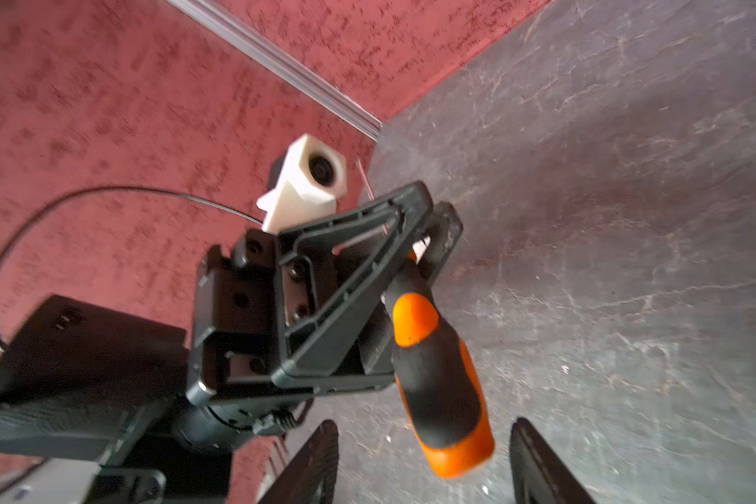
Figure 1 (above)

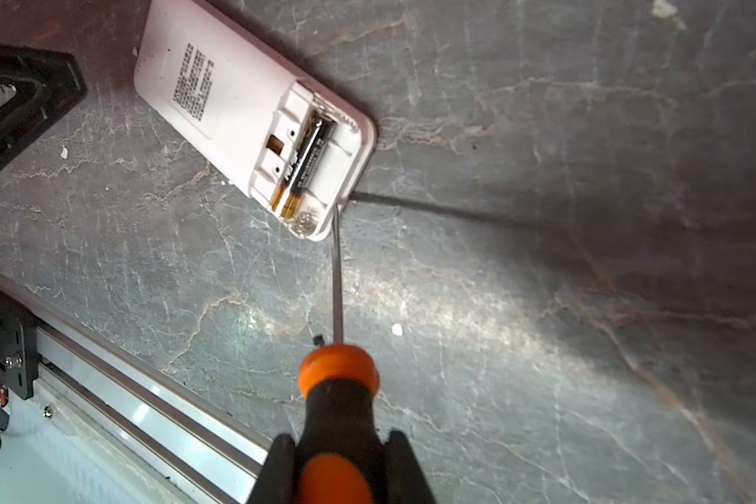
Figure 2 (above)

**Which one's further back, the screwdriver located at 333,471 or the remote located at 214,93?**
the remote

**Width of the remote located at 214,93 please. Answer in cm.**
roughly 5.5 centimetres

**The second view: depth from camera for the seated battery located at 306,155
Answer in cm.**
roughly 17.4 centimetres

